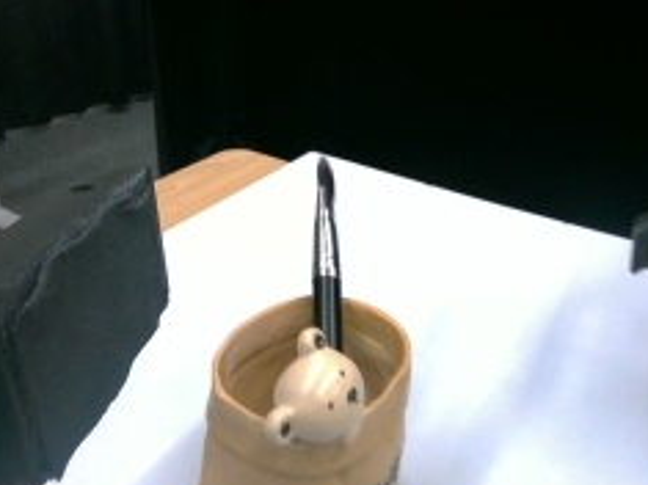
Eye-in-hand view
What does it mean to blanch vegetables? Boil briefly, then cool in ice water
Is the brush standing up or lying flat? Standing up
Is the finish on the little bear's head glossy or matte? Glossy
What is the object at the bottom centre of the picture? It is a tan holder shaped like a bag, with a bear's head at its rim.
Verify: the black-handled makeup brush at (324, 254) has smaller depth from the camera than the spot at pixel (64, 348). (Y/N) N.
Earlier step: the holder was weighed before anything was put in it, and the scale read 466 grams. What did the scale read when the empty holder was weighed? 466 grams
